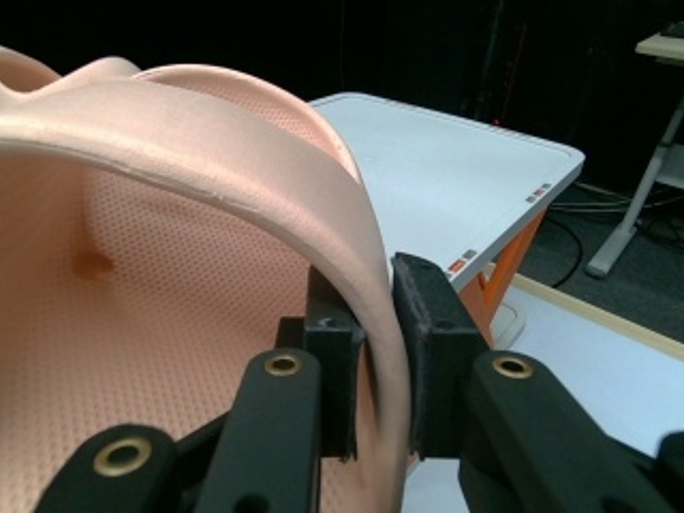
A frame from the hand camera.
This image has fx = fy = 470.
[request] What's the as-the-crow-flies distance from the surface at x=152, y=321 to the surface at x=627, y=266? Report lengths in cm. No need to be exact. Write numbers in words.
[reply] one hundred ninety centimetres
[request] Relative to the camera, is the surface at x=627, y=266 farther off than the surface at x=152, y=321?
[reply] yes
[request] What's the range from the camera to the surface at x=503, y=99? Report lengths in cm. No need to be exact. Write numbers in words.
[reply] one hundred ninety-five centimetres
